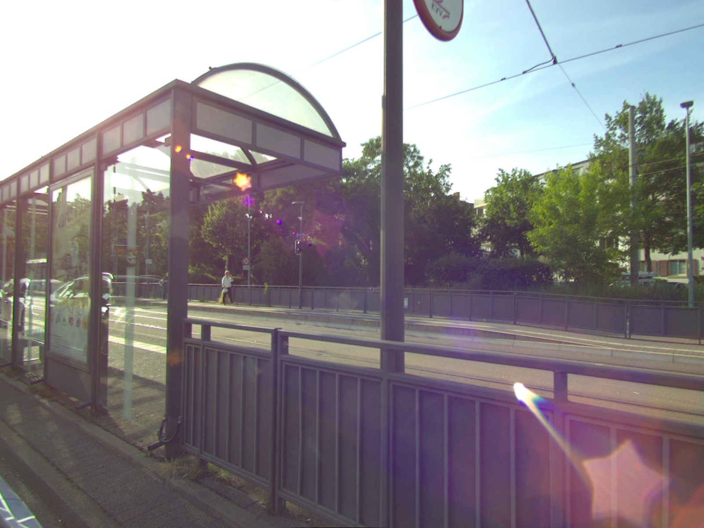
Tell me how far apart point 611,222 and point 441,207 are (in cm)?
1199

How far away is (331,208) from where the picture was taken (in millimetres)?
29027

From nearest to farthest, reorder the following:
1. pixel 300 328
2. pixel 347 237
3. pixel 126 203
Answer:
pixel 126 203 → pixel 300 328 → pixel 347 237

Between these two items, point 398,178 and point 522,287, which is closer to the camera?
point 398,178

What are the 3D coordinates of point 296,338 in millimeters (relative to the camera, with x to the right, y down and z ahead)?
(-1504, 1935, 11732)

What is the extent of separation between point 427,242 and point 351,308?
51.0ft

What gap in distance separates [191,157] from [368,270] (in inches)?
1220

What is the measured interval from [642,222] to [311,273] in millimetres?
20809

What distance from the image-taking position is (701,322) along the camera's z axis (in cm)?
1055

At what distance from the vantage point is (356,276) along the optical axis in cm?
3246

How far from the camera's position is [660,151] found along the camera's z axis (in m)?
35.3

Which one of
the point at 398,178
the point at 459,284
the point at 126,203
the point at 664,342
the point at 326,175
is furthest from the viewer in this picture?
the point at 459,284

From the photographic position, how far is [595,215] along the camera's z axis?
22024 millimetres

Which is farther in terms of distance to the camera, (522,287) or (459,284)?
(459,284)

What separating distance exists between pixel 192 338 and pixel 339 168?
859 centimetres

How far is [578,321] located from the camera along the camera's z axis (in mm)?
12169

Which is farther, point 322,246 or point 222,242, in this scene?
point 322,246

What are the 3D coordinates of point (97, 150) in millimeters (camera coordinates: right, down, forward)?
(-2286, -989, 3862)

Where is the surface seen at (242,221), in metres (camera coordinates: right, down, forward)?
(-5.54, -2.05, 21.93)

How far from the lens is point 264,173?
5.21 metres

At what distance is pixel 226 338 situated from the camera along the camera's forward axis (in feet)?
37.4

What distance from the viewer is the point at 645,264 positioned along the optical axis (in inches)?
1480

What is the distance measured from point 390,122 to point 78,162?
12.1 ft
